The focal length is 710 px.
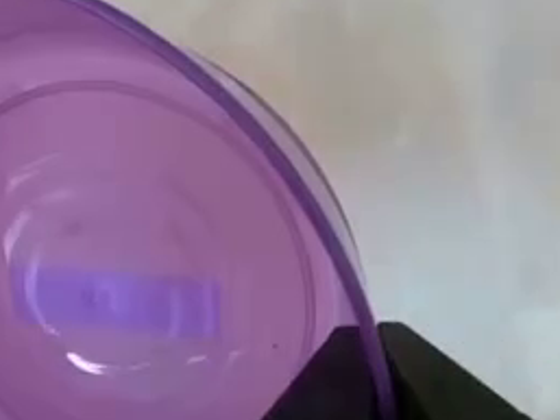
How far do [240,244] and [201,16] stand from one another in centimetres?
10.8

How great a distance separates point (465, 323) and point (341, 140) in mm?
75

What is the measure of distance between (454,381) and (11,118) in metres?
0.090

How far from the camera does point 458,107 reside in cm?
21.8

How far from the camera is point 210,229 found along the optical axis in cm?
13.0

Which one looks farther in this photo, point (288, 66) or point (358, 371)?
point (288, 66)

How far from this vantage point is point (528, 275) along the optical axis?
230mm

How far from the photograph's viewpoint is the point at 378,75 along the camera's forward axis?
21.6 cm

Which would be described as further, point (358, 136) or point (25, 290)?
point (358, 136)

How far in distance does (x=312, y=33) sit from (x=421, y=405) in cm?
15.7

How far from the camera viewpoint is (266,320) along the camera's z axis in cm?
13.0

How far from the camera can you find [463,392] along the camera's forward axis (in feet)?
0.256

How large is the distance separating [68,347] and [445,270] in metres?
0.133

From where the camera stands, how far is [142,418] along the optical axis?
0.453ft

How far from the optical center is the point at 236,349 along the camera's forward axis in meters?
0.132

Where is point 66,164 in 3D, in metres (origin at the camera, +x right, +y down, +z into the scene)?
(-0.039, -0.008, 0.131)

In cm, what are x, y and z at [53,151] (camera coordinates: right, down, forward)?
(-4.2, -1.1, 13.0)

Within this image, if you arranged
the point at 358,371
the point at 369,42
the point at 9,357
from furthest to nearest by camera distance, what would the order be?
the point at 369,42, the point at 9,357, the point at 358,371

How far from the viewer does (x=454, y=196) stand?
0.224 meters

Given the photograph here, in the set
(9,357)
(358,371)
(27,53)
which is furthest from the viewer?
(9,357)

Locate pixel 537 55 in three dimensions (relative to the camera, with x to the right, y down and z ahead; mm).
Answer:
(78, -47, 213)

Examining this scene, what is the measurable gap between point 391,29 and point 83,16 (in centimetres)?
12.1

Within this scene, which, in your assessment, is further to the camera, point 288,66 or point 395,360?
point 288,66
